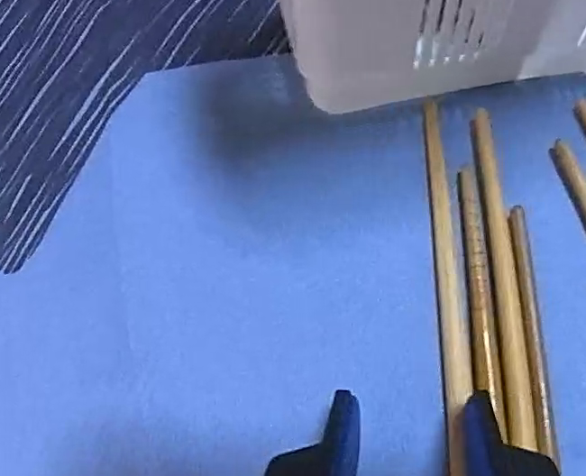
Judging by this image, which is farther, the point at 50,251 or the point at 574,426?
the point at 50,251

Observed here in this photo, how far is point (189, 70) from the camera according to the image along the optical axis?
0.590 ft

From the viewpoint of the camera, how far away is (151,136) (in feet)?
0.561

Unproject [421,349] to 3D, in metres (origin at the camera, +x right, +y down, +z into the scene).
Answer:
(0.032, 0.028, 0.137)

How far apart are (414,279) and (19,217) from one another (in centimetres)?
12.6

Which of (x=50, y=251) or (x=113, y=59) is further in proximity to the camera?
(x=113, y=59)

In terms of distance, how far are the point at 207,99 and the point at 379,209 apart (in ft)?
0.220

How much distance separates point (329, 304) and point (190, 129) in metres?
0.071

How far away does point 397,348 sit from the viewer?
5.41 inches

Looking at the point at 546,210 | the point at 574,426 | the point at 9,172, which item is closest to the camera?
the point at 574,426

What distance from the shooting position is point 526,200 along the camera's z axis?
0.491 feet

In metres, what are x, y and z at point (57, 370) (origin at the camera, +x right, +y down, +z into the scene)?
(-0.068, 0.035, 0.145)

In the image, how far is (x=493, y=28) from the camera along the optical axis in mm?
137

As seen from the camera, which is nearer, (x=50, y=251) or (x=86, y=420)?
(x=86, y=420)

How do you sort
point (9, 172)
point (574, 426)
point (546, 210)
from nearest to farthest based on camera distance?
point (574, 426)
point (546, 210)
point (9, 172)

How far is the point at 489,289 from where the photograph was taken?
5.47 inches

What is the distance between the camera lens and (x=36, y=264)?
15.9 cm

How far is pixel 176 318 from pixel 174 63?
89 mm

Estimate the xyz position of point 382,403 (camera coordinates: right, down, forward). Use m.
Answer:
(0.022, 0.041, 0.132)

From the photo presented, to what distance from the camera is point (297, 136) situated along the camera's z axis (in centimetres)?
16.5

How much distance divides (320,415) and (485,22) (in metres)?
0.111

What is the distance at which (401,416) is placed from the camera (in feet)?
0.429
